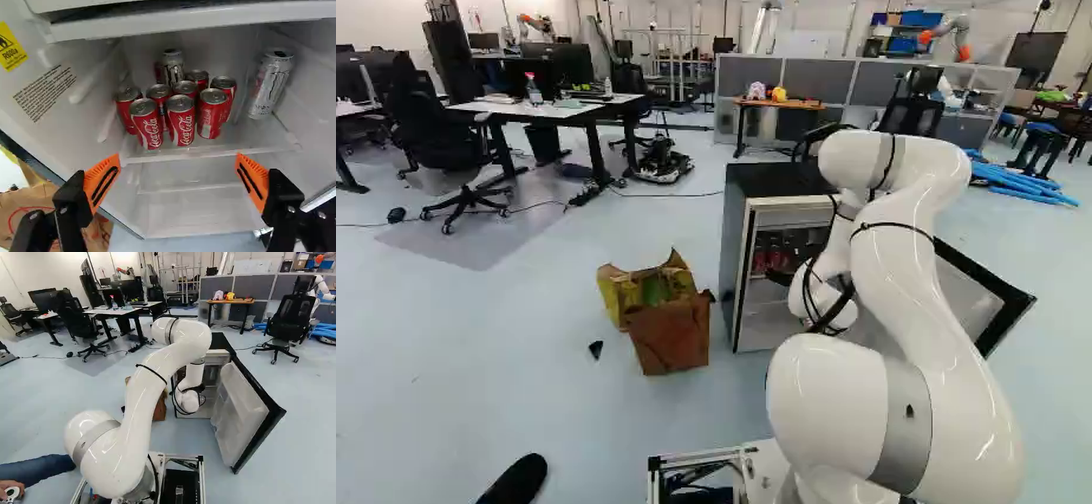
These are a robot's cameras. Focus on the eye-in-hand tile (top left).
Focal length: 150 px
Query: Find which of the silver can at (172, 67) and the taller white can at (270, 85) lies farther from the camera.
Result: The silver can.
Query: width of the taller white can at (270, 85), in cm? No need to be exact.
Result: 6 cm.
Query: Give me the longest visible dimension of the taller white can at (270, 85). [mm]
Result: 157 mm.
